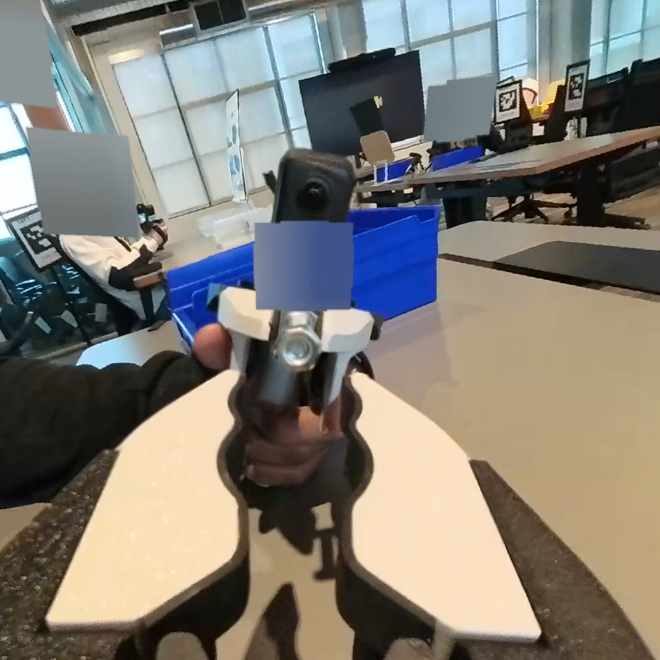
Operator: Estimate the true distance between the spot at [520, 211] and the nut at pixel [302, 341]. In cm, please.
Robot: 458.2
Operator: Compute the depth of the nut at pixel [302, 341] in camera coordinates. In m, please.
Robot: 0.142
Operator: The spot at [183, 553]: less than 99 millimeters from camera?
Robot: yes
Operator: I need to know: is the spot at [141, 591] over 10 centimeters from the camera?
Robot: no
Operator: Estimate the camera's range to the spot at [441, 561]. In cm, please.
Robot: 6.6
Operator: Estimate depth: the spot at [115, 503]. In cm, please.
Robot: 7.2
